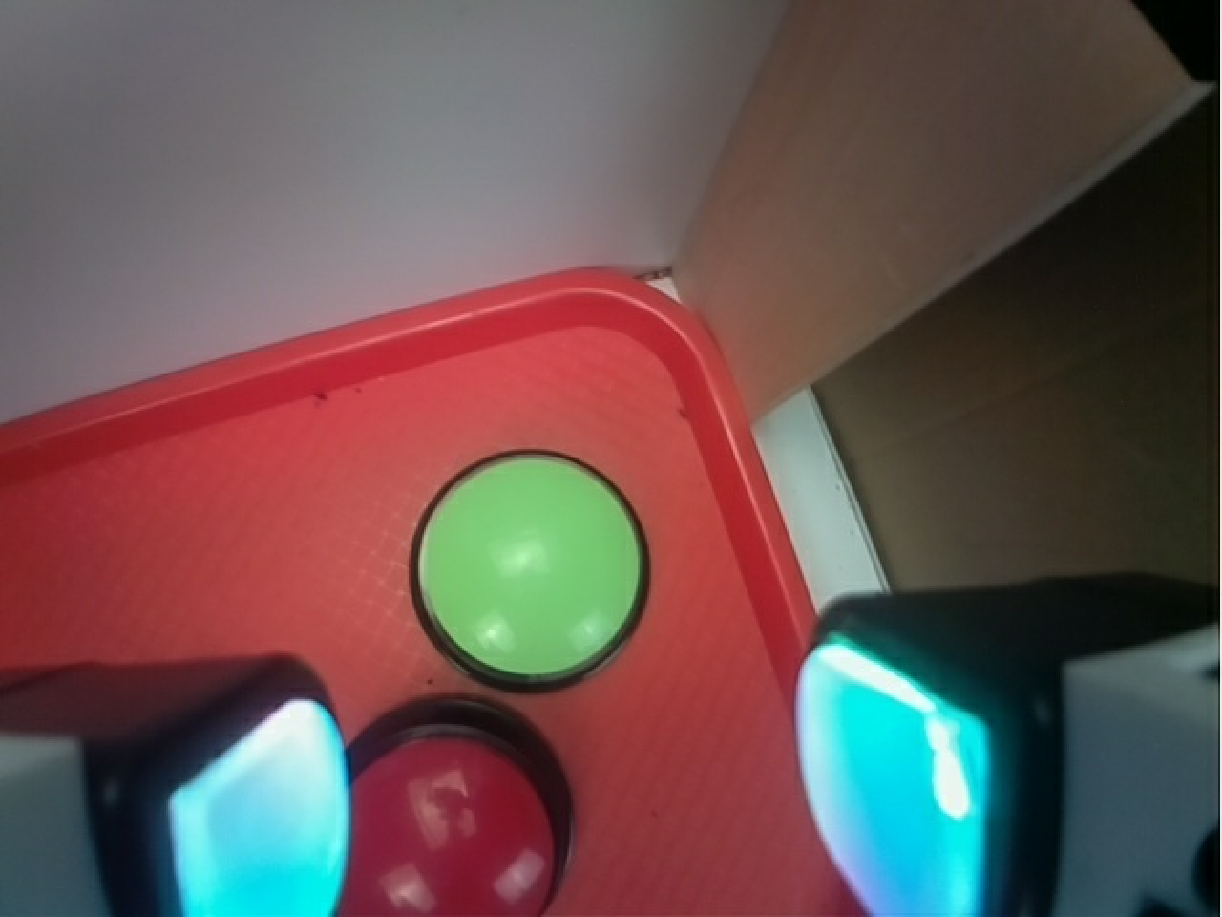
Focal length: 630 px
- Tell me how wide the green button is. Answer "n/a" if you can't see it.
- 0.076 m
